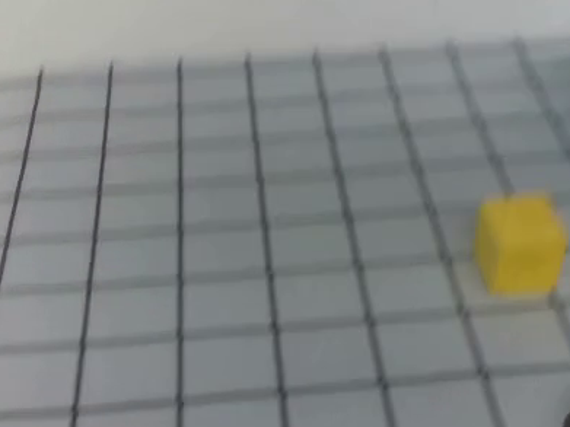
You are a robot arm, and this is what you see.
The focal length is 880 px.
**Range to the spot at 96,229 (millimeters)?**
That's 560 mm.

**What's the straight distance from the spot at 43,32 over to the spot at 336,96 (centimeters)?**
Roughly 22.9 cm.

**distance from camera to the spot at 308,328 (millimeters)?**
487 mm, roughly.

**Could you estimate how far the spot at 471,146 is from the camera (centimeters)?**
61.7 cm.

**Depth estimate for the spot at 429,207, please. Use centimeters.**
Depth: 56.6 cm.

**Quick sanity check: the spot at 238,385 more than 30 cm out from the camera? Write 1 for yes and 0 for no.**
1

